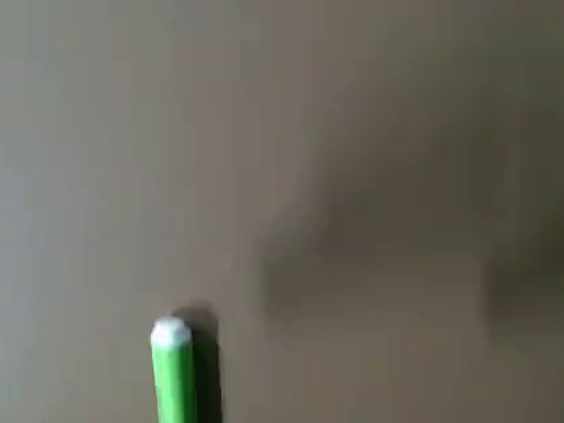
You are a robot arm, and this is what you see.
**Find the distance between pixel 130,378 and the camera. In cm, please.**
19.7 cm

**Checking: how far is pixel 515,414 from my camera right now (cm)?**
20.3 cm

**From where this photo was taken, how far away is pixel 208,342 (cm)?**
19.4 cm

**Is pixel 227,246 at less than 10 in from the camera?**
Yep

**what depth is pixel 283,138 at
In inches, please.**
7.0 in

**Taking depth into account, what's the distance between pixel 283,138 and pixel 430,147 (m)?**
0.049 m

